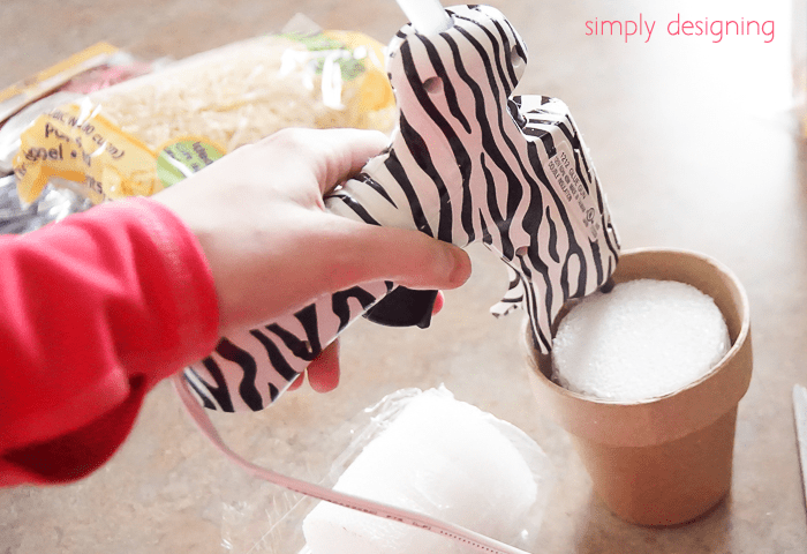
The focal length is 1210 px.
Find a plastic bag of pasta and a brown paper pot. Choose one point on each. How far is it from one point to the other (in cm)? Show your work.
Plastic bag of pasta: at (204, 114), depth ~ 66.1 cm
Brown paper pot: at (668, 427), depth ~ 44.0 cm
Difference across the image ~ 24.9 cm
Depth difference = 66.1 - 44.0 = 22.1 cm
Total distance = sqrt(difference across the image**2 + depth difference**2) = sqrt(24.9**2 + 22.1**2) = 33.3 cm
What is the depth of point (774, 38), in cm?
75.0
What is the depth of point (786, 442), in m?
0.518
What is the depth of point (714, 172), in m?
0.663
